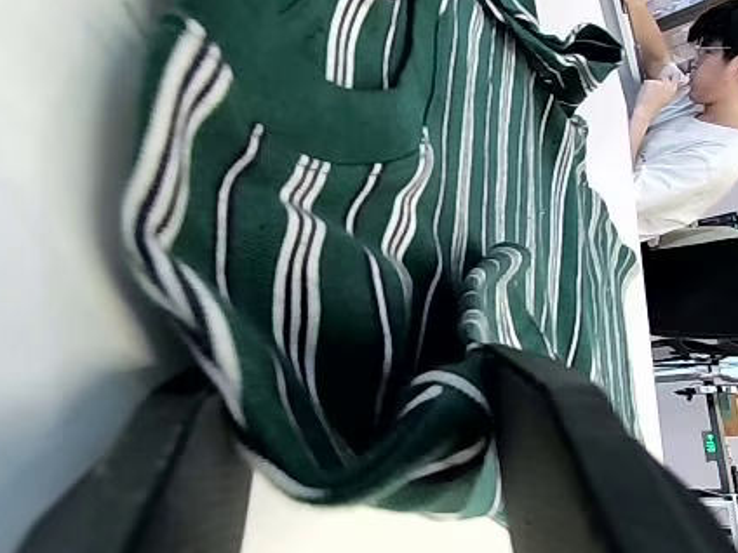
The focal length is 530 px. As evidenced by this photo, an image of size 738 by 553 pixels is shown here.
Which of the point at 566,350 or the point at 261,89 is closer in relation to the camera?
the point at 261,89

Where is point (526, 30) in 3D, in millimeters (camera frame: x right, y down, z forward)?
(81, -125, 273)

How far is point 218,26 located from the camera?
0.313 feet

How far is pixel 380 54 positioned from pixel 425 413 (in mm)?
103

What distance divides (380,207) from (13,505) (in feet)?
0.30

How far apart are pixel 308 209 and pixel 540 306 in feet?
0.49

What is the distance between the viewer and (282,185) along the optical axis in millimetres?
105

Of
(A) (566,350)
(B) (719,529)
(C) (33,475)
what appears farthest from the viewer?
(A) (566,350)

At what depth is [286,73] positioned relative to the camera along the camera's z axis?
110 mm

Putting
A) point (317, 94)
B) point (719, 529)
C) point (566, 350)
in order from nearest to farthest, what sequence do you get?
point (719, 529), point (317, 94), point (566, 350)

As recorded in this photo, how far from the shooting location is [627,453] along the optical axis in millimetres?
63

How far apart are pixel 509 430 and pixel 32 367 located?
0.241 ft

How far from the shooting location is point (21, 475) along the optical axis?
7.8cm

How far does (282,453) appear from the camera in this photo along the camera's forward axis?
80mm

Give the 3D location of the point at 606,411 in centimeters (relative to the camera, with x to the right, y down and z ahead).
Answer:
(3.2, 1.8, 6.9)

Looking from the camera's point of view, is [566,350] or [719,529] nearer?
[719,529]

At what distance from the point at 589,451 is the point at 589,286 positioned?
0.885 feet

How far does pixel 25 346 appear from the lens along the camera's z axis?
3.19 inches

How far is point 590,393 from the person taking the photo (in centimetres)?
7.2

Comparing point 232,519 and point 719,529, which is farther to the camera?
point 232,519

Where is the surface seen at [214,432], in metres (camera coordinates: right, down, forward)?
(-0.022, 0.022, 0.074)

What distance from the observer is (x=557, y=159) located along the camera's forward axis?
30.2 cm

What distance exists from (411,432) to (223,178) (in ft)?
0.18
